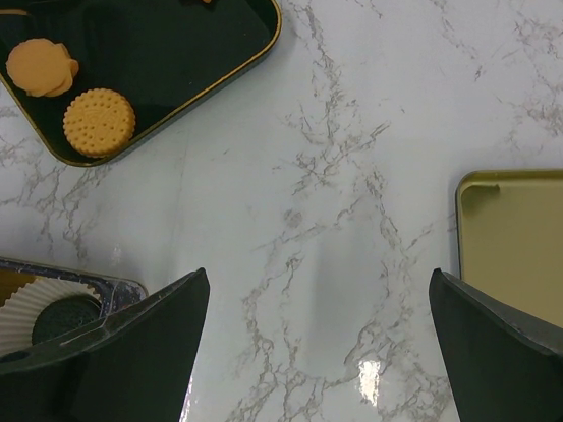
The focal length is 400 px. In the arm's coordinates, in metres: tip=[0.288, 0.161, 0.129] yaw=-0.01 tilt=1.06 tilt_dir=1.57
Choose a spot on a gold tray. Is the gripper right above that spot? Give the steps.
Gold tray: at (555, 241)
Where the gripper would land: (321, 293)
Gap right in the picture ≈ 0.159 m
Gap up in the picture ≈ 0.034 m
Picture right, in the arm's axes = (cos(yaw), sin(yaw)) = (cos(-0.01), sin(-0.01)) = (1.000, -0.010)
Picture up, in the arm's axes = (-sin(yaw), cos(yaw)) = (0.010, 1.000)
Move = gap right · picture right + gap up · picture up = 0.159 · (1.000, -0.010) + 0.034 · (0.010, 1.000) = (0.159, 0.032) m
New position = tip + move = (0.288, 0.161) + (0.159, 0.032) = (0.447, 0.193) m
Distance to move = √(0.159² + 0.032²) = 0.162 m
Lined up (within 0.02 m)? 0.162 ≥ 0.02, so no
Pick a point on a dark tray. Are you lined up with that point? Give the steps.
Dark tray: at (146, 41)
Where the gripper would land: (321, 293)
Gap right in the picture ≈ -0.129 m
Gap up in the picture ≈ 0.185 m
Picture right, in the arm's axes = (cos(yaw), sin(yaw)) = (cos(-0.01), sin(-0.01)) = (1.000, -0.010)
Picture up, in the arm's axes = (-sin(yaw), cos(yaw)) = (0.010, 1.000)
Move = gap right · picture right + gap up · picture up = -0.129 · (1.000, -0.010) + 0.185 · (0.010, 1.000) = (-0.127, 0.186) m
New position = tip + move = (0.288, 0.161) + (-0.127, 0.186) = (0.161, 0.347) m
Distance to move = √((-0.127)² + 0.186²) = 0.225 m
Lined up (within 0.02 m)? 0.225 ≥ 0.02, so no
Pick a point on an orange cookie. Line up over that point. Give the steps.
Orange cookie: at (98, 119)
Where the gripper would land: (321, 293)
Gap right in the picture ≈ -0.151 m
Gap up in the picture ≈ 0.117 m
Picture right, in the arm's axes = (cos(yaw), sin(yaw)) = (cos(-0.01), sin(-0.01)) = (1.000, -0.010)
Picture up, in the arm's axes = (-sin(yaw), cos(yaw)) = (0.010, 1.000)
Move = gap right · picture right + gap up · picture up = -0.151 · (1.000, -0.010) + 0.117 · (0.010, 1.000) = (-0.150, 0.119) m
New position = tip + move = (0.288, 0.161) + (-0.150, 0.119) = (0.138, 0.280) m
Distance to move = √((-0.150)² + 0.119²) = 0.191 m
Lined up to begin with (within 0.02 m)? 0.191 ≥ 0.02, so no
